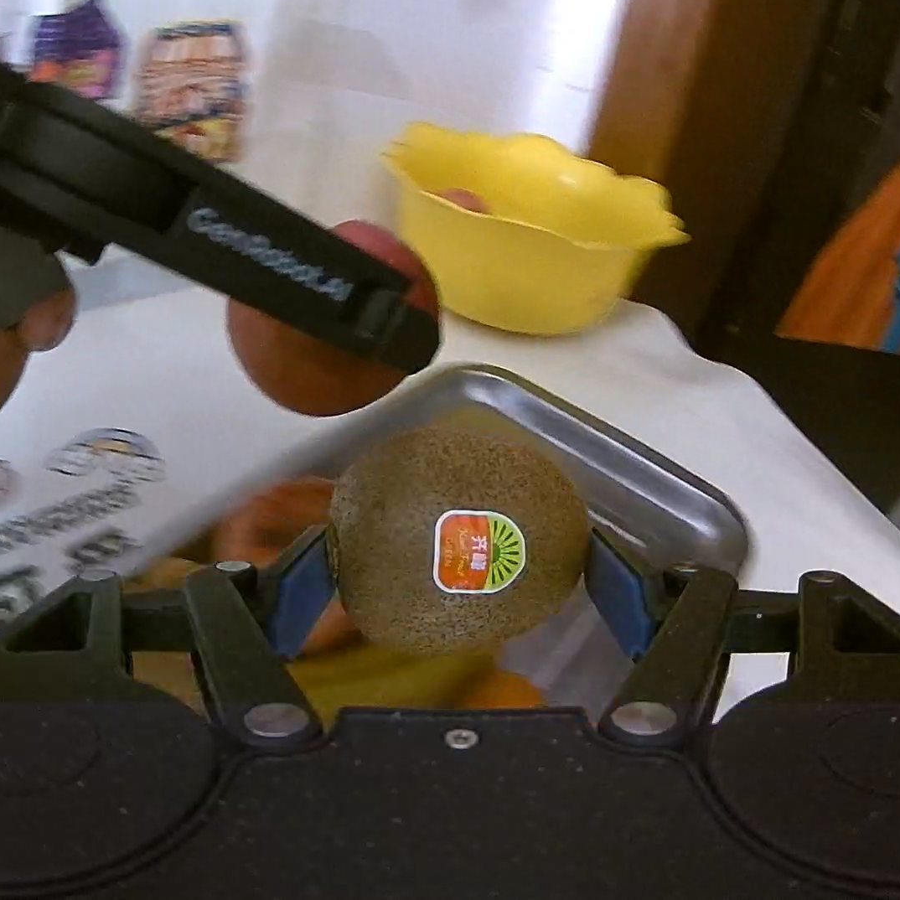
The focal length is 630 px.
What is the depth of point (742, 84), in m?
0.467
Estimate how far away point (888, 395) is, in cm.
91.3
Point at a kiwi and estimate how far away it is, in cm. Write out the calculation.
Location: (455, 549)
Endpoints: (459, 428), (459, 652)
Apparent size = 652 - 428 = 224 px
Physical size ≈ 4.6 cm
Depth = focal length * physical size / apparent size = 630 * 4.6 / 224 = 12.9 cm
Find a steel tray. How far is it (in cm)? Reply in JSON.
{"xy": [623, 448], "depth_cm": 33.3}
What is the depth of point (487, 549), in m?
0.118
